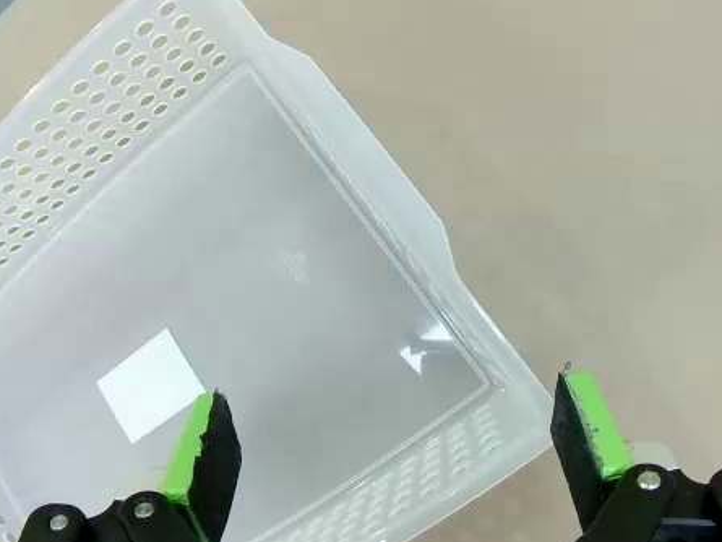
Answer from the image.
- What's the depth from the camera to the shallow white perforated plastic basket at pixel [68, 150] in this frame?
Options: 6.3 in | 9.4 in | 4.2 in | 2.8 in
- 9.4 in
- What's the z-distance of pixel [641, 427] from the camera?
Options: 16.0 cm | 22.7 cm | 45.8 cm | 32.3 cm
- 22.7 cm
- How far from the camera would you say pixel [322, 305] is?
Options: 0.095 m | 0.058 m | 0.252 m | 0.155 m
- 0.252 m
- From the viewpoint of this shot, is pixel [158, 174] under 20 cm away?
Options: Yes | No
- No
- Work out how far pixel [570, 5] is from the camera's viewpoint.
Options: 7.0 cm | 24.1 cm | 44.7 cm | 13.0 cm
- 24.1 cm
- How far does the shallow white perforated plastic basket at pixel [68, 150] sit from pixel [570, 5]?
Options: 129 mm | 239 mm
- 239 mm
